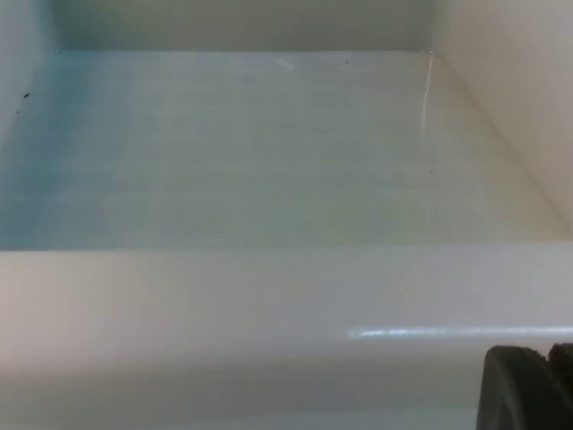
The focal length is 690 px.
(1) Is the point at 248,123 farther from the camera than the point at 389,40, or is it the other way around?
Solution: The point at 389,40.
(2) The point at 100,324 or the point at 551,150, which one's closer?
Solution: The point at 100,324.
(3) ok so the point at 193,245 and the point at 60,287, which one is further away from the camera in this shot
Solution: The point at 193,245.
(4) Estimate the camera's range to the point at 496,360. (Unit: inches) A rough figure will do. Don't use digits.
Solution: Four inches.
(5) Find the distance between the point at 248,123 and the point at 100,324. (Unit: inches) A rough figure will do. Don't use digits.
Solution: Fifteen inches.
